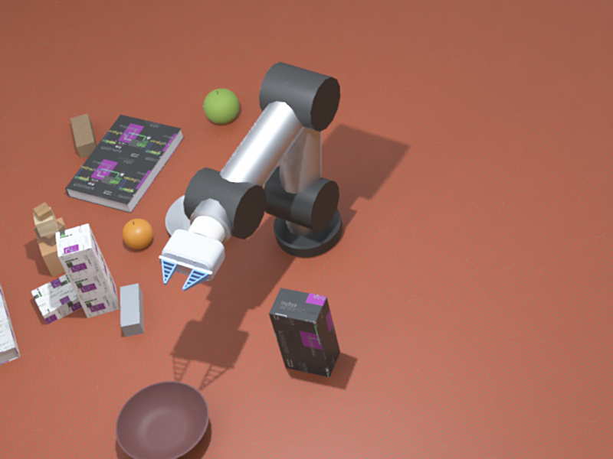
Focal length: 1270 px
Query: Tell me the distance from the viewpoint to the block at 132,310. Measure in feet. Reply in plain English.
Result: About 8.3 feet from the camera.
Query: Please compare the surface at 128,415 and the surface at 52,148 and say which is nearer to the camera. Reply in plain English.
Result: The surface at 128,415 is nearer.
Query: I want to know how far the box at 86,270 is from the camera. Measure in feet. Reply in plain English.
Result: Looks like 8.2 feet.
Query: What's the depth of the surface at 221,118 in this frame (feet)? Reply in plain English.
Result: Roughly 9.4 feet from the viewpoint.
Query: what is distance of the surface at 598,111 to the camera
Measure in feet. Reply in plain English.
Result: It's about 9.0 feet away.
